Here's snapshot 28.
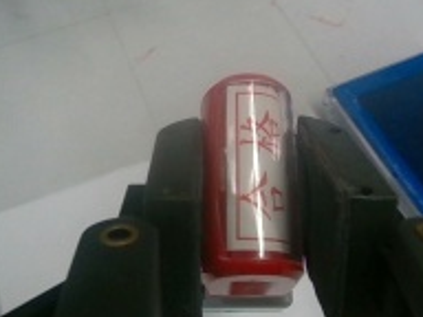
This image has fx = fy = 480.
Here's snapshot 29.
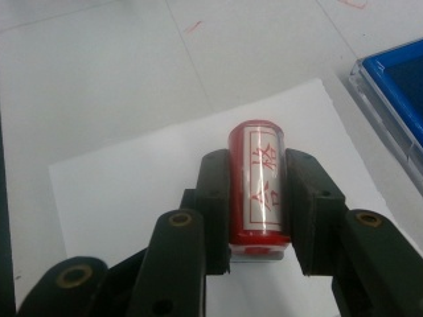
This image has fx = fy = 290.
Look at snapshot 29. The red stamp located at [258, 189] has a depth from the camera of 0.086 metres.
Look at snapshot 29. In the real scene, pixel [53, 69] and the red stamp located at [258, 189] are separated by 0.148 metres, point to point.
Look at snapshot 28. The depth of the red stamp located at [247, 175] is 0.088 metres.
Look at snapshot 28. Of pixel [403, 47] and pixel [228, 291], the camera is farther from pixel [403, 47].
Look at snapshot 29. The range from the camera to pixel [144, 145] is 0.148 metres.
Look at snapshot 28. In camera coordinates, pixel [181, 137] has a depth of 0.096 metres.
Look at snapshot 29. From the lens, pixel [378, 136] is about 0.142 metres away.
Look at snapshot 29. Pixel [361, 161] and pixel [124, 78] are 0.135 metres apart.
